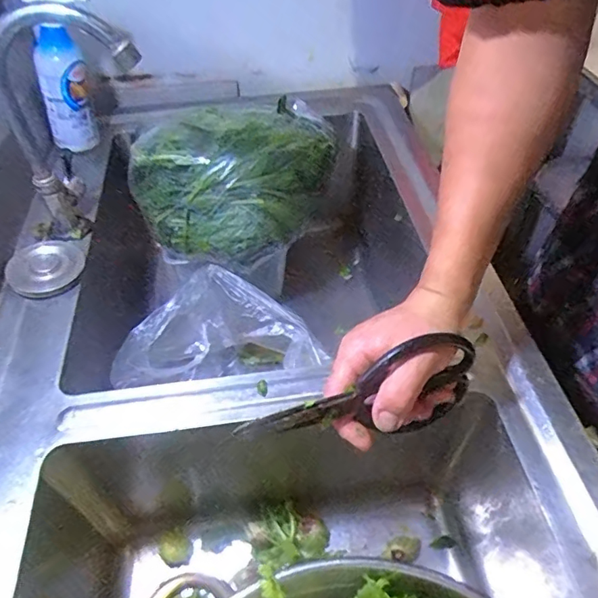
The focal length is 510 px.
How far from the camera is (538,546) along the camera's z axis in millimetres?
423

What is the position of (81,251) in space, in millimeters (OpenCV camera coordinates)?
(-275, -60, 644)

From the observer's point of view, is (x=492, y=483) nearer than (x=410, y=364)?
No

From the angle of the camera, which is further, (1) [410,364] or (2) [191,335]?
(2) [191,335]

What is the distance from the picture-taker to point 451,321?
0.44 meters

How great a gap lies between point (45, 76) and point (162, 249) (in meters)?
0.28

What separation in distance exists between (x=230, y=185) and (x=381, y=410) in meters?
0.42

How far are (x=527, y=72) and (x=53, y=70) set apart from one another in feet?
2.04

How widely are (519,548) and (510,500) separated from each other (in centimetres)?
4.0

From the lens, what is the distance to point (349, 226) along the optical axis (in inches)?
36.93

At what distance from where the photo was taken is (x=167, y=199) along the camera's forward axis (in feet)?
2.38

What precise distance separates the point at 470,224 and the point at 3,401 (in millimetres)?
464

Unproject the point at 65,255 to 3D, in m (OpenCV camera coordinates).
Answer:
(-0.282, -0.053, 0.617)

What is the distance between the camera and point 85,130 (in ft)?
2.58

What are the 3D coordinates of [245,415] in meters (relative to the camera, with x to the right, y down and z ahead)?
(-0.049, 0.109, 0.475)

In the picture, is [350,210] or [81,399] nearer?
[81,399]

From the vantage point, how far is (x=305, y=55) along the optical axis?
91.4 centimetres

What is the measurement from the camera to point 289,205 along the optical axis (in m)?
0.76

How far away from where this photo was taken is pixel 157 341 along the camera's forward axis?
704 mm

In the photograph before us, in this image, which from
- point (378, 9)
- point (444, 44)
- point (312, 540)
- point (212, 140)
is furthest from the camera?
point (378, 9)

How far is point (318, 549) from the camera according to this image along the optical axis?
0.62m

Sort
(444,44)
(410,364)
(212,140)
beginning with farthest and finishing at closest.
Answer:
1. (444,44)
2. (212,140)
3. (410,364)

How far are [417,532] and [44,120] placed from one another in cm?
76.3
